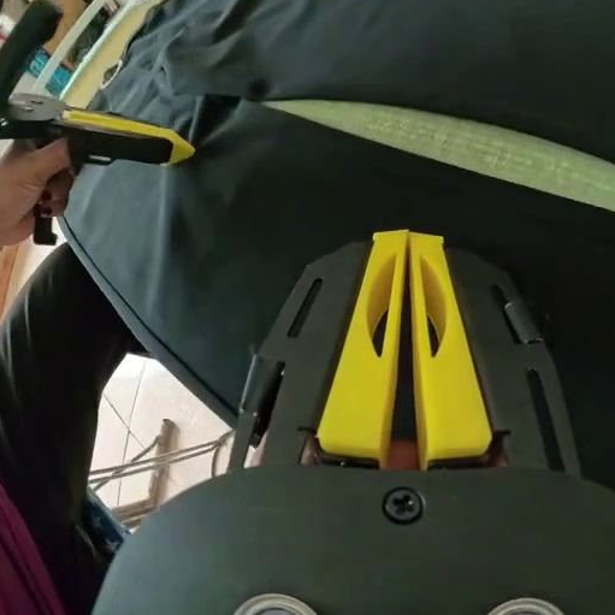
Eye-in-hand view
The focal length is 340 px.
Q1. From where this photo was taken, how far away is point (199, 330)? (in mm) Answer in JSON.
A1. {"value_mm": 350}

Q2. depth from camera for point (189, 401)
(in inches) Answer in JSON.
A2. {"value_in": 56.8}

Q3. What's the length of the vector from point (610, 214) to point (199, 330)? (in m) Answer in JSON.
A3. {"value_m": 0.387}

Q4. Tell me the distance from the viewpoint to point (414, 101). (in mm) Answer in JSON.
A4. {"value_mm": 267}

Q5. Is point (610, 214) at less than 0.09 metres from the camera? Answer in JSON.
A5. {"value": false}

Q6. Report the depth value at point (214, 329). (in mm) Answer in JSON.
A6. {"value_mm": 340}

